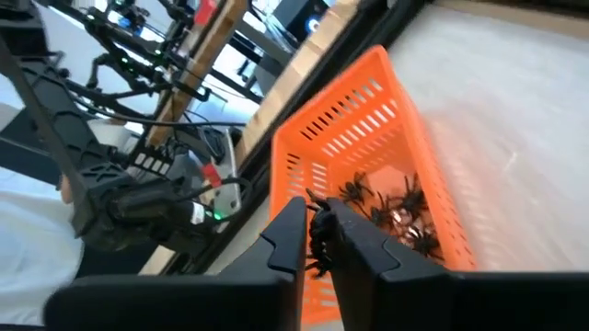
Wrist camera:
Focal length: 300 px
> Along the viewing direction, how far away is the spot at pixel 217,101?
About 1.48 m.
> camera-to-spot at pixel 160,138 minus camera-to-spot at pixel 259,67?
About -1.35 m.
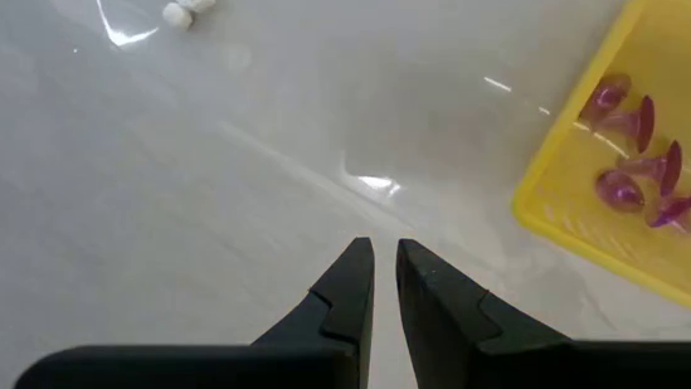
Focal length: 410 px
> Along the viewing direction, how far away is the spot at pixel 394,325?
About 0.23 m.
